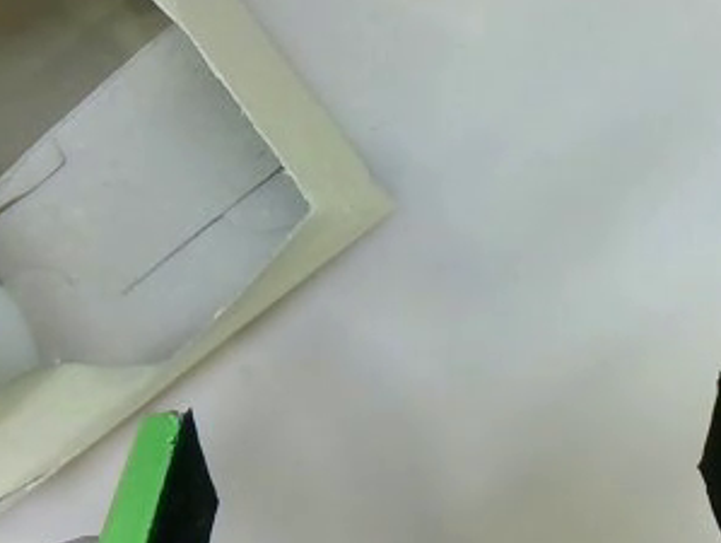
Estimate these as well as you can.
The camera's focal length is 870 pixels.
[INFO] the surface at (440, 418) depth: 24 cm
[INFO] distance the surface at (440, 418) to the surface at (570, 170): 8 cm
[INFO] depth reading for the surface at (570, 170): 23 cm
